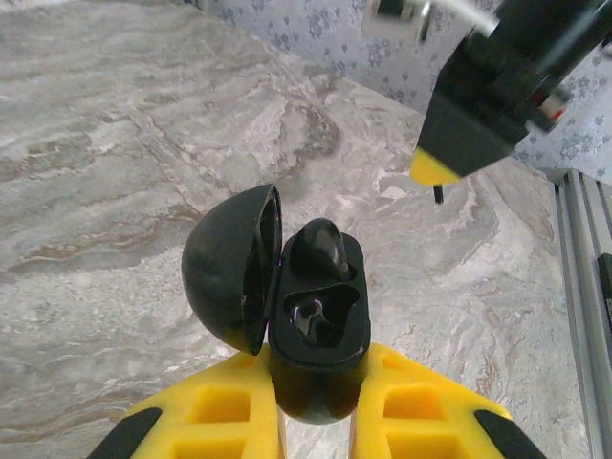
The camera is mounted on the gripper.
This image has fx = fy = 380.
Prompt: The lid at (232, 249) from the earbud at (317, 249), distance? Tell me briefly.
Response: About 2.3 cm apart.

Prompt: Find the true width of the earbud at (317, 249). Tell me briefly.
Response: 1.2 cm, roughly.

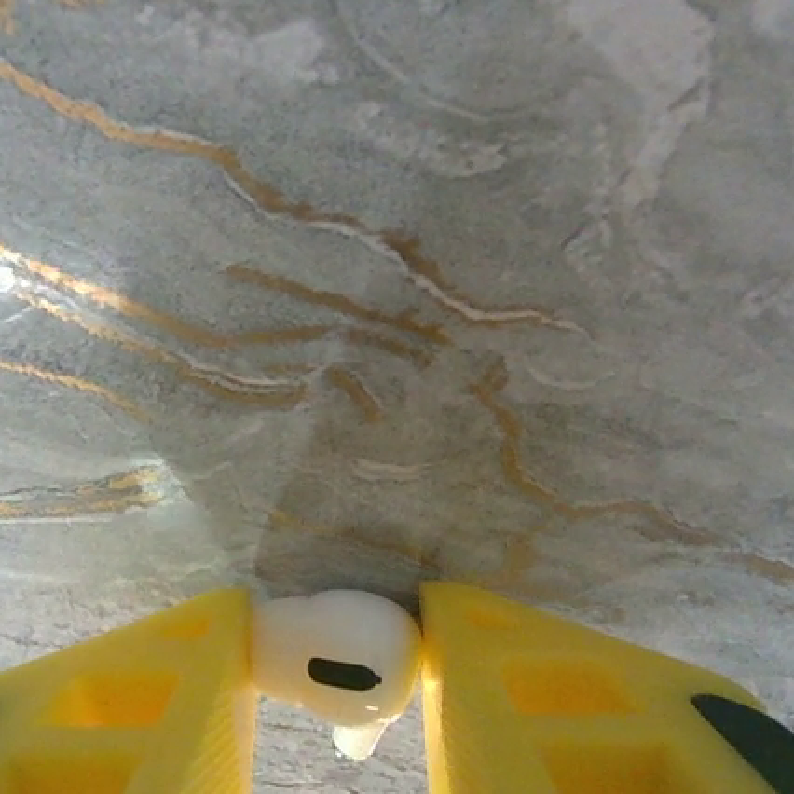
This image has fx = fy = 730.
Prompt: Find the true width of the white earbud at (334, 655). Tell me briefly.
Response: 2.0 cm, roughly.

